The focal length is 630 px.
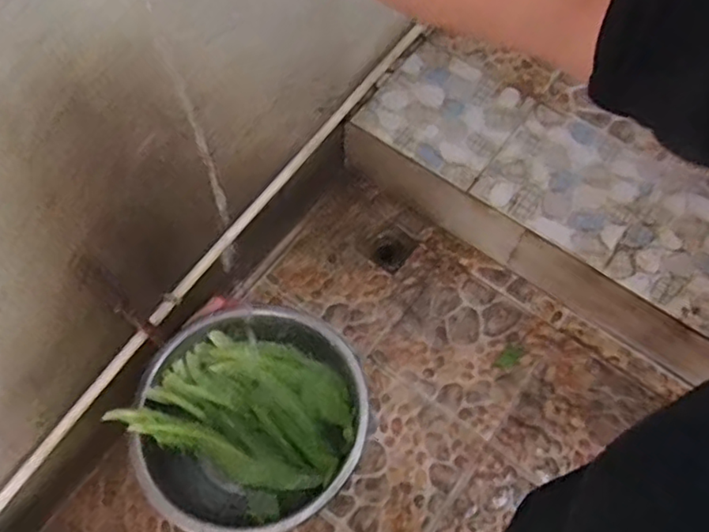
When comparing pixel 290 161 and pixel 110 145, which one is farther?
pixel 290 161

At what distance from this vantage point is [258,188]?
1142 millimetres

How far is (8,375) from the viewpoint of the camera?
881mm

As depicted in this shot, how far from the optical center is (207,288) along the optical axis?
3.802 feet

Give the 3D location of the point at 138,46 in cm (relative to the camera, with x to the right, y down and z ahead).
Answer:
(-25.0, -25.5, 72.4)

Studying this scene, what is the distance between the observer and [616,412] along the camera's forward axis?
4.221 ft

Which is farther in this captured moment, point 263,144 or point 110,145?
point 263,144

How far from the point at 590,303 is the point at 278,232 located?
679mm

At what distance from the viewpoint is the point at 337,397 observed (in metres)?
1.003

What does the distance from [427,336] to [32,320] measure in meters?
0.786

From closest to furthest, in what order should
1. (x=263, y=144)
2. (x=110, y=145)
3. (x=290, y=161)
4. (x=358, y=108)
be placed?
(x=110, y=145) → (x=263, y=144) → (x=290, y=161) → (x=358, y=108)

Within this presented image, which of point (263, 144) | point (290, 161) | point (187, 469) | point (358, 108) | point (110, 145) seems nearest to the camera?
point (110, 145)

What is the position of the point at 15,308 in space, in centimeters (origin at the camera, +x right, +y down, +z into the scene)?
(-44.0, 5.5, 81.1)

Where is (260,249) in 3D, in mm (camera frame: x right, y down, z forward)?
(-205, -36, 1368)

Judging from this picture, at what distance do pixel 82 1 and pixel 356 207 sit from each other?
883 mm

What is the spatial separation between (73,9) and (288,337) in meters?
0.592

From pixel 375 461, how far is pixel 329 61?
0.816m

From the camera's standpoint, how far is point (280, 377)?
101.4cm

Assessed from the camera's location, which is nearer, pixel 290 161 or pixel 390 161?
pixel 290 161

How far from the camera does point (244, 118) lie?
3.327 feet

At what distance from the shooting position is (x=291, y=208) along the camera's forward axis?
4.619 ft

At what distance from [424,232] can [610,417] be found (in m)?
0.547

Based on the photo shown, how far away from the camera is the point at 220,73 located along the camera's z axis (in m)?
0.885
